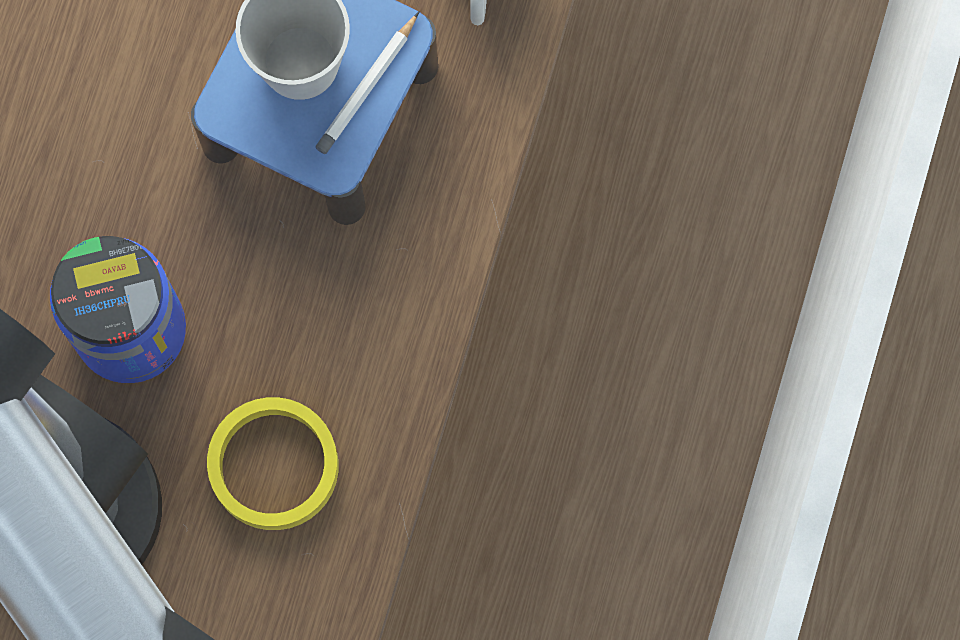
What distance is the jar at pixel (118, 309) from the camera at? (Unit: m) Roughly is fine. Just the number.
Answer: 2.2
Tell me the distance between the camera and the cup at pixel (294, 43). (Unit: m) Roughly is fine. Just the number.
Answer: 2.3
What's the distance to the pencil at pixel (365, 87) from the camera position? (Unit: m) Roughly is fine. Just the number.
Answer: 2.3
